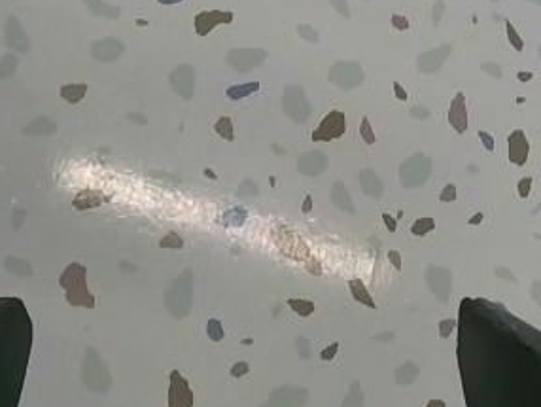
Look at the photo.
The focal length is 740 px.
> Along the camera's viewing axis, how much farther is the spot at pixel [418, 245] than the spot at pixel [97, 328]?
5.9 cm
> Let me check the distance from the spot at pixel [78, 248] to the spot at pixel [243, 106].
9.6 cm
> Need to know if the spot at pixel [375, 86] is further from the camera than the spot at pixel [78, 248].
yes
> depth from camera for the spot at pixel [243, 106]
33.3 cm
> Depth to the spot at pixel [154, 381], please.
30.8 cm
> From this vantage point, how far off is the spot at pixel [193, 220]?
32.0 cm
